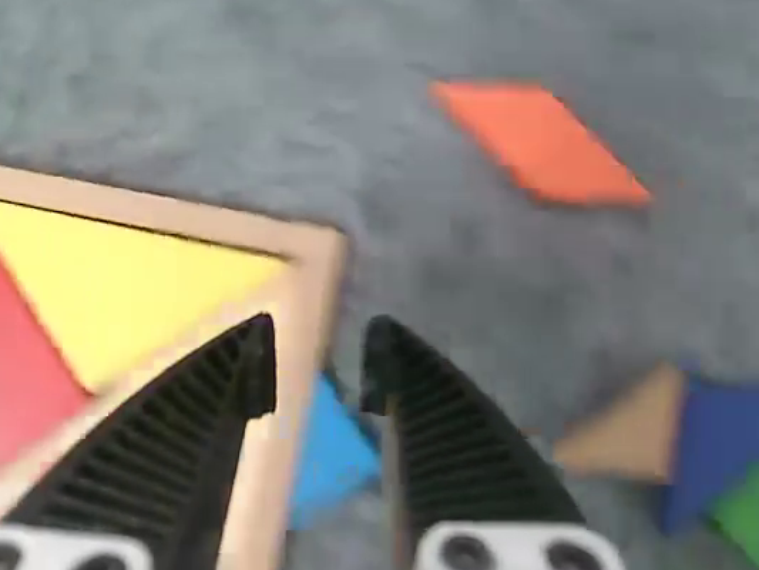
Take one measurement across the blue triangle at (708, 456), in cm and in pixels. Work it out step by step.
Real size ≈ 2.5 cm
Edges: (676, 449), (751, 466)
Size in the image = √((751 − 676)² + (466 − 449)²) = 77 px
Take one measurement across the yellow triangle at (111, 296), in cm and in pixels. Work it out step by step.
Real size ≈ 5.1 cm
Edges: (93, 391), (126, 226)
Size in the image = √((126 − 93)² + (391 − 226)²) = 168 px
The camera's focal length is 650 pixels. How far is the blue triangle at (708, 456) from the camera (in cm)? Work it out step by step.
Depth = focal length × real size ÷ size in the image = 650 × 2.5 ÷ 77 = 21.1 cm
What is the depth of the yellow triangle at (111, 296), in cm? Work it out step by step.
Depth = focal length × real size ÷ size in the image = 650 × 5.1 ÷ 168 = 19.7 cm
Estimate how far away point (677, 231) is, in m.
0.211
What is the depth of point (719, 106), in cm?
21.4
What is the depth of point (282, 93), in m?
0.207
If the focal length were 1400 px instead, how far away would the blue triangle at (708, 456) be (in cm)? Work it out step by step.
Depth = focal length × real size ÷ size in the image = 1400 × 2.5 ÷ 77 = 45.5 cm
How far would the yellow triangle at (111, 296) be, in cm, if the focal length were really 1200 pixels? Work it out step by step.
Depth = focal length × real size ÷ size in the image = 1200 × 5.1 ÷ 168 = 36.4 cm
